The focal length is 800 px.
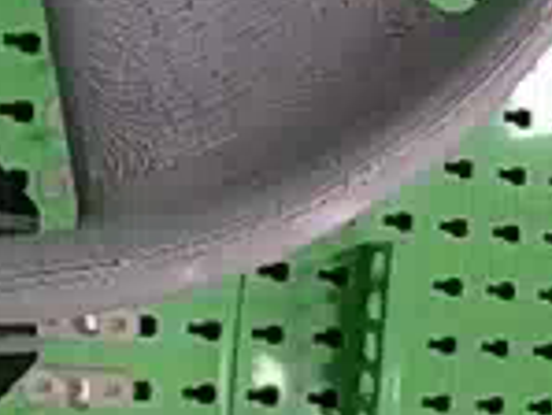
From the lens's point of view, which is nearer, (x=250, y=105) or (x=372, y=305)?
(x=250, y=105)

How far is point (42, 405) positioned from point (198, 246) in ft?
1.705

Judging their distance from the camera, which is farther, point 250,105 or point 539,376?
point 539,376

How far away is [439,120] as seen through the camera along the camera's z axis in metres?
0.132

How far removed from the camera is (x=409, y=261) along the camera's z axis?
0.581 metres

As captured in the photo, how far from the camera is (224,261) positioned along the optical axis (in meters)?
0.125

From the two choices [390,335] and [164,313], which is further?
[164,313]

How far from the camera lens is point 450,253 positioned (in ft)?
2.166

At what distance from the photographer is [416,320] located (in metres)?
0.653

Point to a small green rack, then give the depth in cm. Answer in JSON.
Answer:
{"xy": [372, 357], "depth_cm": 59.7}

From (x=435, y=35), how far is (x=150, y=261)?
0.069 metres

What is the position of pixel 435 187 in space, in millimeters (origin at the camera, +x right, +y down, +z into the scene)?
(133, -16, 661)

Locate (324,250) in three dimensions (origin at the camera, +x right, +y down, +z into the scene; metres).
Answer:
(0.040, 0.035, 0.643)

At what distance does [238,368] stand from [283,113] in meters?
0.501

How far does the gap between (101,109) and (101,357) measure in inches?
19.50

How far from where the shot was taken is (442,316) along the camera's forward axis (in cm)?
65.7

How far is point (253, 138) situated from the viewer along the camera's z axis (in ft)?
0.476

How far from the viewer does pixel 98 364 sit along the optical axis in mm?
607
